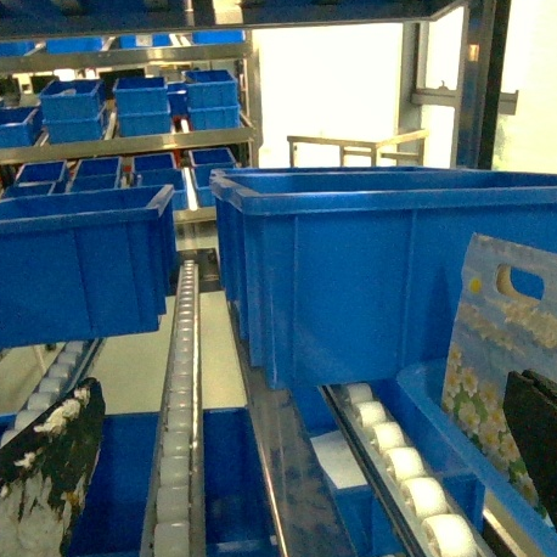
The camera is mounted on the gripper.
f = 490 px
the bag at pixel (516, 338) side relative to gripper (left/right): Right
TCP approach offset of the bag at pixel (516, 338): 6.8 in
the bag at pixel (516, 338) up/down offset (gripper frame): Down by 4.6 in
